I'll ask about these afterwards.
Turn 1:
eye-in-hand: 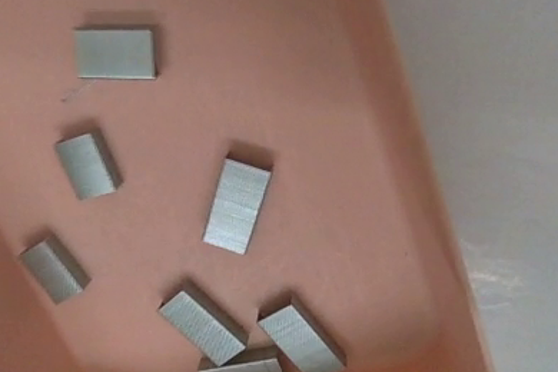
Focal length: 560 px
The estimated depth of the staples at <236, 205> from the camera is 0.153 m.
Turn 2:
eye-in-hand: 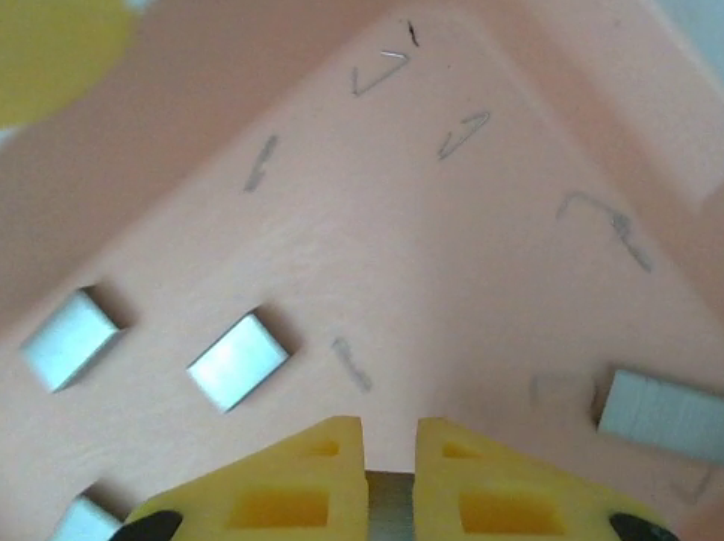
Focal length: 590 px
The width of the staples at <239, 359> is 0.012 m.
